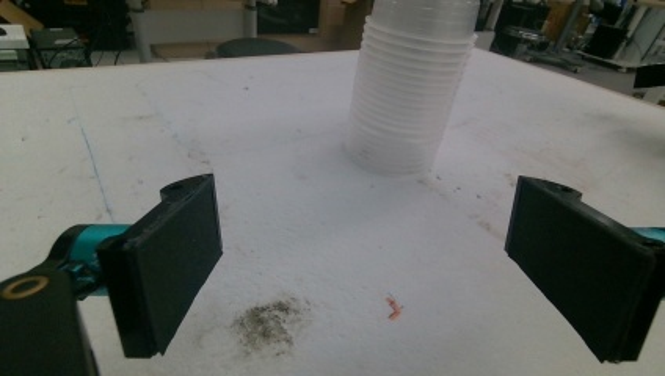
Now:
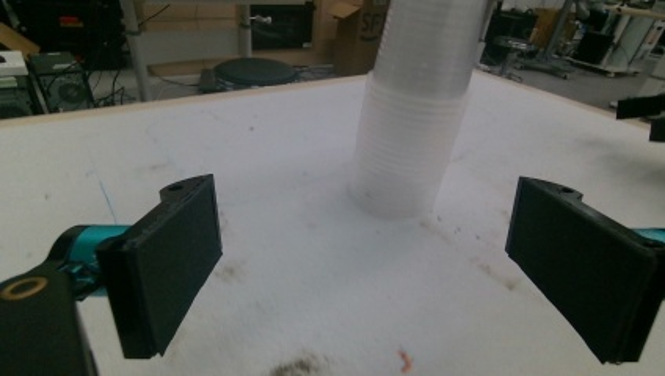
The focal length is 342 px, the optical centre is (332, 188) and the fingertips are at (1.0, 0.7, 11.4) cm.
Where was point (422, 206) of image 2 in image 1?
[421, 165]
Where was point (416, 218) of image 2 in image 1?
[414, 176]
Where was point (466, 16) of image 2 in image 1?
out of view
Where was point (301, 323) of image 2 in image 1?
[283, 267]
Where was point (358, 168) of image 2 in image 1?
[353, 128]
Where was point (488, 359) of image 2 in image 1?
[484, 310]
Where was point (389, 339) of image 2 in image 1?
[378, 286]
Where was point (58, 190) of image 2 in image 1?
[37, 133]
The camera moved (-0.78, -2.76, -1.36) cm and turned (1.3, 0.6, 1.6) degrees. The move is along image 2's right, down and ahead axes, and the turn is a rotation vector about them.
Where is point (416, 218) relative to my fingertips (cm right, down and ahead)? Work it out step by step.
Same point in image 1: (414, 176)
Lens distortion: small
Corrected for the turn = (414, 176) rotated by (-1.3, -0.6, -1.6) degrees = (410, 182)
Shift in y = 182 − 218 = -36 px
Pixels from centre = 182 − 188 = -6 px
Depth = (focal length × move down − pixels from centre × move ahead) / shift = (342 × (-2.76) − (-6) × (-1.36)) / (-36) = (-943.92 − 8.16) / (-36) = -952.08 / (-36) = 26.4 cm
Right of the camera = (x − centre x) × depth / focal length = (416 − 332) × 26.4 / 342 = 6.5 cm
Down from the camera = (y − centre y) × depth / focal length = (218 − 188) × 26.4 / 342 = 2.3 cm
Offset = (right, down, depth) − fingertips = (6.5, 2.3, 26.4) − (1.0, 0.7, 11.4) = (5.5, 1.6, 15.0) cm
Between the fingers? no
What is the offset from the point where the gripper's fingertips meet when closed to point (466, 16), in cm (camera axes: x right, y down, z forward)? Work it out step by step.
Same point in image 1: out of view, so can't triangulate
Depth by eye ≈ 19.2 cm
Right of the camera ≈ 7.6 cm
Down from the camera ≈ -9.8 cm
Offset = (right, down, depth) − fingertips = (7.6, -9.8, 19.2) − (1.0, 0.7, 11.4) = (6.6, -10.5, 7.8) cm
Between the fingers? no
